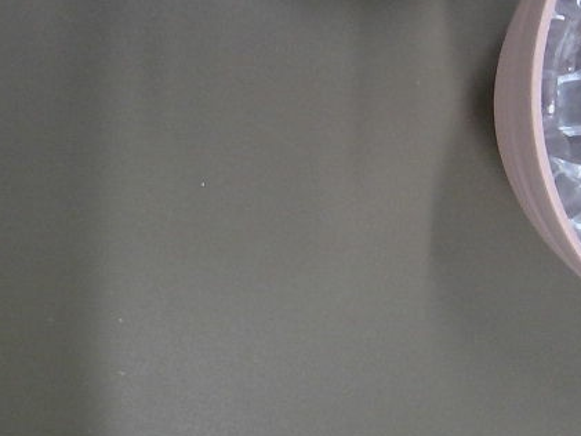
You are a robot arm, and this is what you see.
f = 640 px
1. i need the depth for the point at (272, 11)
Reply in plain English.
Approximately 300mm.
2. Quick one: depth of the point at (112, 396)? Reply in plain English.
Approximately 306mm.
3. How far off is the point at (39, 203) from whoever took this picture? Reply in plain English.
Maybe 292mm.
